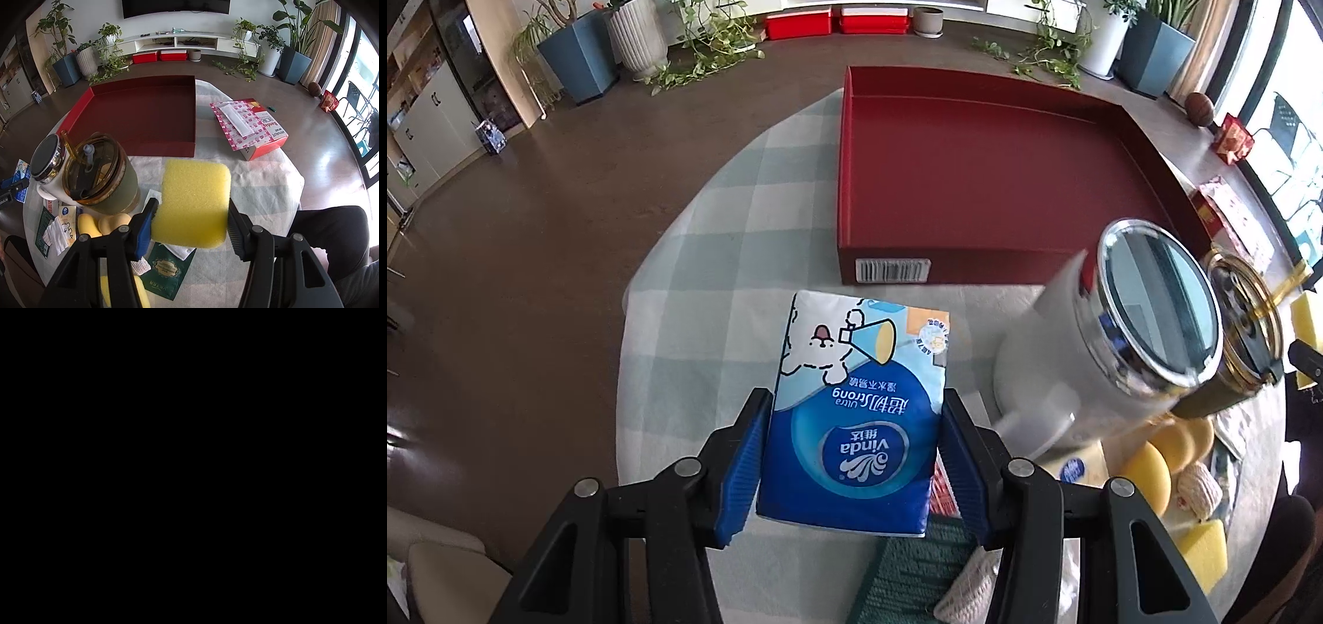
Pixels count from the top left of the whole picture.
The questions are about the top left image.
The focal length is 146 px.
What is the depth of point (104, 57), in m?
1.191
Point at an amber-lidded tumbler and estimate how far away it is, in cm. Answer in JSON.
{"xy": [104, 175], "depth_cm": 12.6}
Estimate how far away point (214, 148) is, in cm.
27.6
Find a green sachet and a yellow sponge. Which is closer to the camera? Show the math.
Green sachet: at (165, 273), depth: about 16.1 cm
Yellow sponge: at (196, 201), depth: about 9.7 cm
Comparison: 9.7 < 16.1
Answer: yellow sponge
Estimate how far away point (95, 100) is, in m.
0.363
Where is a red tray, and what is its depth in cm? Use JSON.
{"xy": [142, 113], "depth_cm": 32.3}
